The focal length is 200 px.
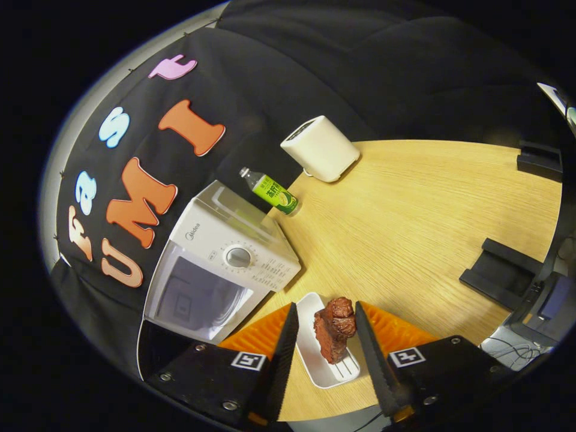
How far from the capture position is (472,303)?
0.301ft

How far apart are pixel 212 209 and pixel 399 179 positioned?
310 millimetres

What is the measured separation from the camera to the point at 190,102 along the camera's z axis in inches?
23.53

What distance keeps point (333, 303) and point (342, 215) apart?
24.6cm

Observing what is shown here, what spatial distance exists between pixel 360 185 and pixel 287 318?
33.2 cm

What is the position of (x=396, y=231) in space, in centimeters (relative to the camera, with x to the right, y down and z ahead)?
(14.6, 2.4, 22.7)

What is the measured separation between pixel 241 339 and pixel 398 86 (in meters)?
0.844

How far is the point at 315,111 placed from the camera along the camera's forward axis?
747 mm

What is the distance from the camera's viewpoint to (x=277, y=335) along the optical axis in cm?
9.3

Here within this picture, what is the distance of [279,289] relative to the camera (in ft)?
1.114

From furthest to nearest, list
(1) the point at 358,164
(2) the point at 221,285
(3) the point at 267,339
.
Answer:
(1) the point at 358,164 > (2) the point at 221,285 > (3) the point at 267,339

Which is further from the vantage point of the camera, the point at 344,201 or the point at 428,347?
the point at 344,201

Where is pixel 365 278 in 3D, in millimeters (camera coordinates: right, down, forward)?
(100, 94, 224)

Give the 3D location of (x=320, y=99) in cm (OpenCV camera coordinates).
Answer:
(12.3, -61.9, 72.7)

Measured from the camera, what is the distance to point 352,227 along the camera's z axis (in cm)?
31.1

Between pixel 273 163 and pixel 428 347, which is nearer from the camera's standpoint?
pixel 428 347

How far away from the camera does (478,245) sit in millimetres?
117

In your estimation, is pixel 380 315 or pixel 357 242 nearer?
pixel 380 315

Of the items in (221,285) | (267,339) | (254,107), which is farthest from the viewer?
(254,107)

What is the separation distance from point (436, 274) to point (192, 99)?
3.189ft

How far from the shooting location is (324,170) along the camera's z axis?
435 mm

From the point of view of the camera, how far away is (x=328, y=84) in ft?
2.222

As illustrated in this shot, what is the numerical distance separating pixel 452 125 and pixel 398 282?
0.712m
